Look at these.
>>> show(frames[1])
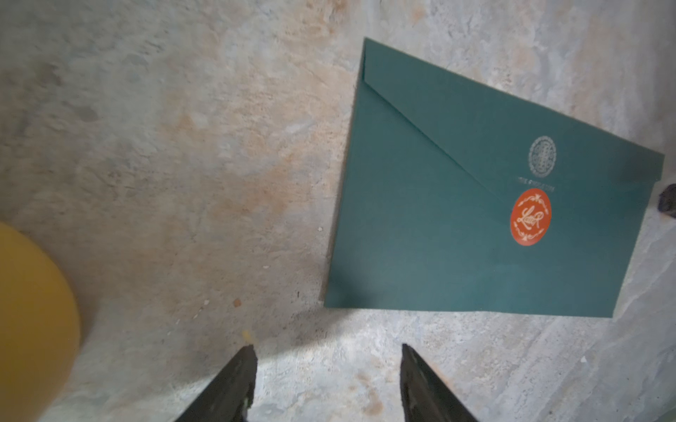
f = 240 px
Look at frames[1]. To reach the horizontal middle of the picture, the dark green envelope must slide left.
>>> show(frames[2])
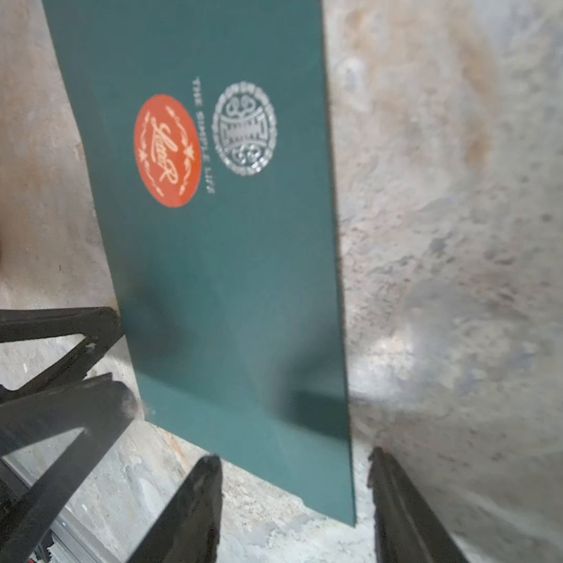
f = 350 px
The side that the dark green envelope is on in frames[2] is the left.
